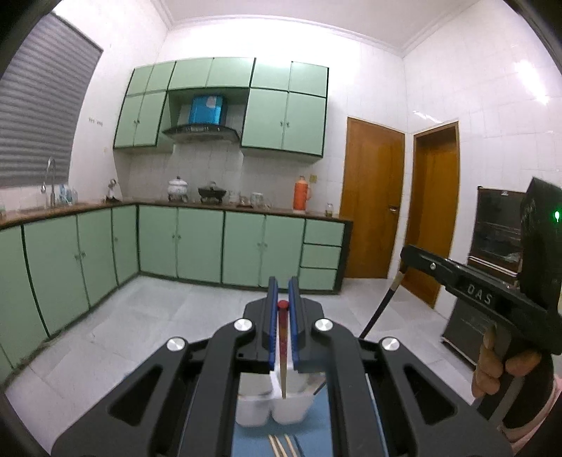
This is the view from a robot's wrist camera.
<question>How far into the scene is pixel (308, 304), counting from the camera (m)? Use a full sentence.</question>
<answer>The range from the camera to pixel (308, 304) is 0.10 meters.</answer>
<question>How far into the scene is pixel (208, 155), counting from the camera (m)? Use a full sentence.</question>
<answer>Pixel (208, 155) sits 2.29 meters from the camera.</answer>
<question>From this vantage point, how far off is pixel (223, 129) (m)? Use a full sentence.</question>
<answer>By my estimate, pixel (223, 129) is 1.83 meters from the camera.</answer>
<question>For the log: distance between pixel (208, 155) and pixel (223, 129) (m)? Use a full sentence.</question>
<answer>The direct distance between pixel (208, 155) and pixel (223, 129) works out to 0.56 meters.</answer>
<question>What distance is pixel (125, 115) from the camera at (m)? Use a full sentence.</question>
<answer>From the lens, pixel (125, 115) is about 1.69 meters away.</answer>
